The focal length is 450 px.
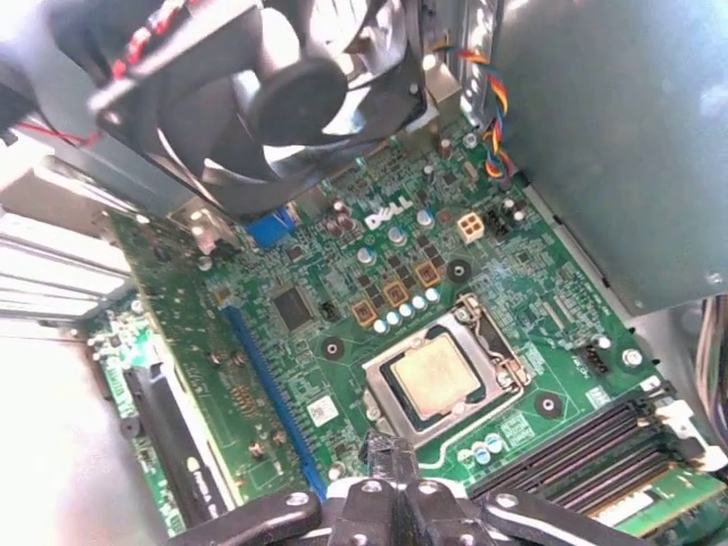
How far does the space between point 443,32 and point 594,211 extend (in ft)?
0.36

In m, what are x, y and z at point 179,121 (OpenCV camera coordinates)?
(-0.057, -0.048, 0.137)

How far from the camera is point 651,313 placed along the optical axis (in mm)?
221

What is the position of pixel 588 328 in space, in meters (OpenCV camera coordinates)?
(0.109, 0.024, 0.217)

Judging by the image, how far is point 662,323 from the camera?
219mm

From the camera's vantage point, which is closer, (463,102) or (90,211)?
(90,211)

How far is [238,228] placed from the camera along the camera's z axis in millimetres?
258

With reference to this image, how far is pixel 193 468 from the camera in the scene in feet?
0.54

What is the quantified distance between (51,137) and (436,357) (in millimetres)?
179

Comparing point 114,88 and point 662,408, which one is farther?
point 662,408

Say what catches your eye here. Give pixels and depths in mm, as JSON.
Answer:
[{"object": "green motherboard", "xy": [341, 289], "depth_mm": 242}, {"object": "black fan", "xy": [303, 96], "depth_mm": 147}, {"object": "cpu", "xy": [439, 375], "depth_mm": 218}]

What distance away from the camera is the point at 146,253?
19.8cm

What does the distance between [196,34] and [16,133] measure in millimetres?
78

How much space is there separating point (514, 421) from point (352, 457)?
0.269 feet

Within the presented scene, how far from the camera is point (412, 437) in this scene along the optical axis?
0.22m

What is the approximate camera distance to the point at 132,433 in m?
0.24

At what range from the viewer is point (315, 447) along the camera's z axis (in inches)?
9.00
